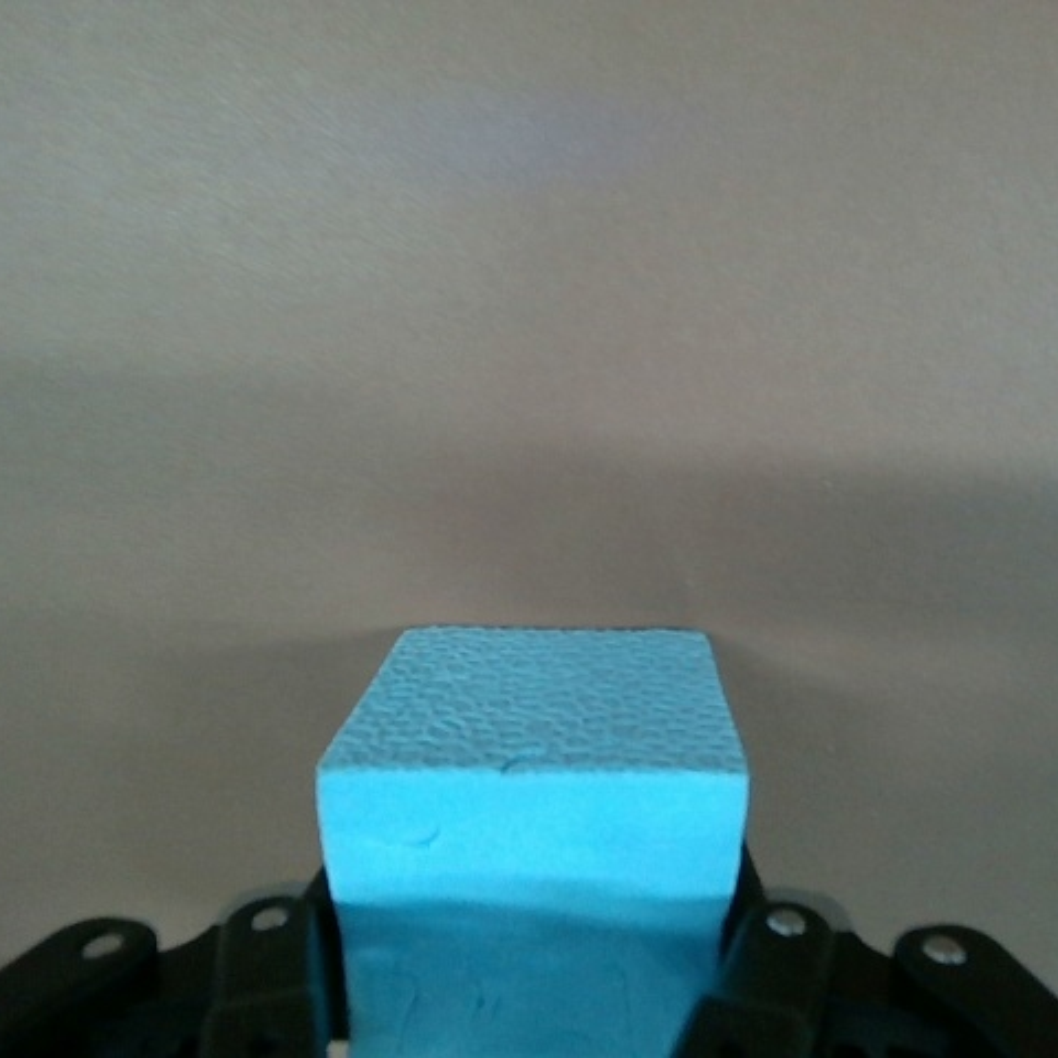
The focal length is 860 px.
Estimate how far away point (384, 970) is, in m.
0.118
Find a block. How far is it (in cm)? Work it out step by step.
Pixel: (534, 787)
Opposite edges: (322, 843), (741, 843)
Apparent size = 741 - 322 = 419 px
True size ~ 5.7 cm
Depth = focal length * true size / apparent size = 860 * 5.7 / 419 = 11.7 cm
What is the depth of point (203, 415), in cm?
15.8
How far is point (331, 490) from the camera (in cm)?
16.1
